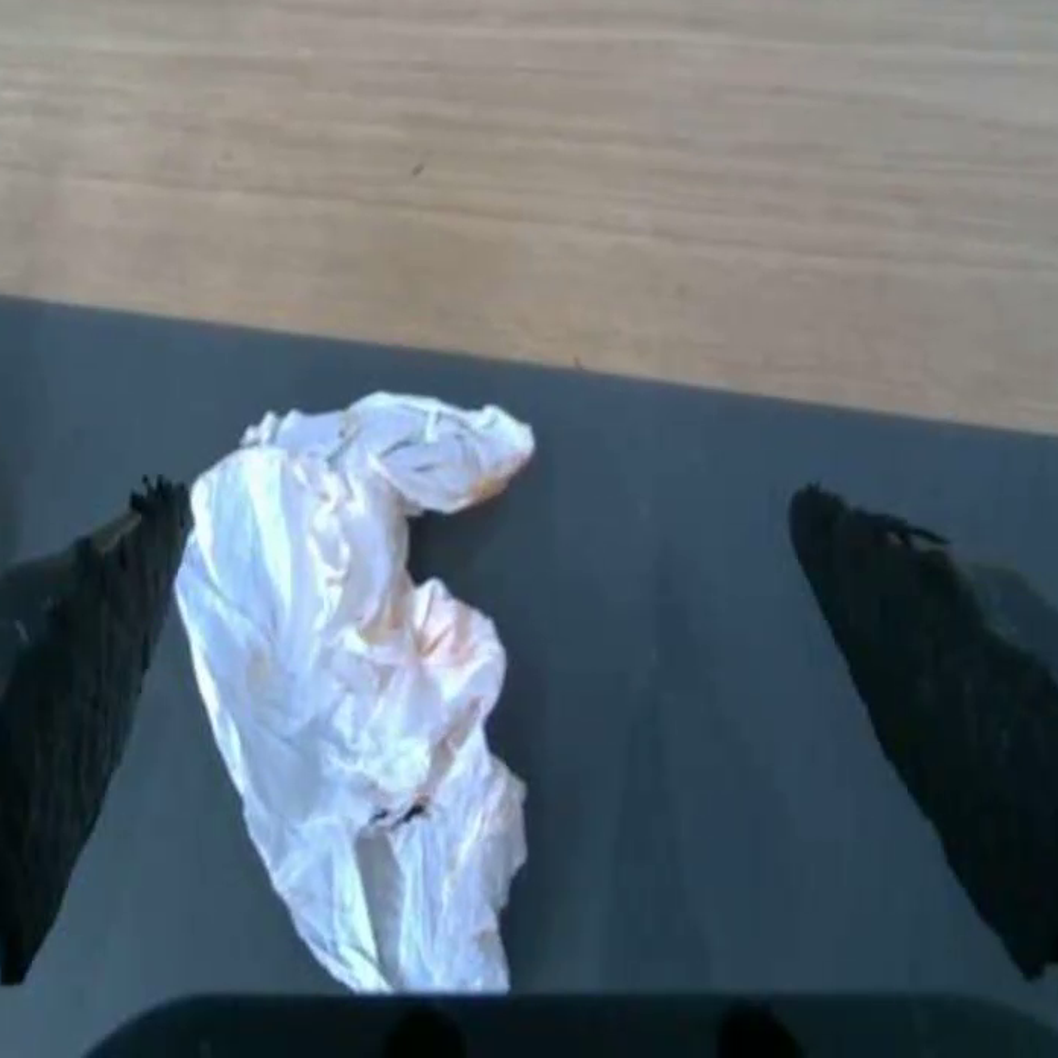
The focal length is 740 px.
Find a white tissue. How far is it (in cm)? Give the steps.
Location: (350, 680)
Endpoints: (199, 689), (497, 695)
Size in the image = sqrt((497 - 199)^2 + (695 - 689)^2) = 298 px
Physical size: about 5.6 cm
Distance from the camera = focal length * physical size / size in the image = 740 * 5.6 / 298 = 13.9 cm
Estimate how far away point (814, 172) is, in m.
0.22
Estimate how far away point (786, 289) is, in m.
0.20
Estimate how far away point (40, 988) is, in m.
0.13
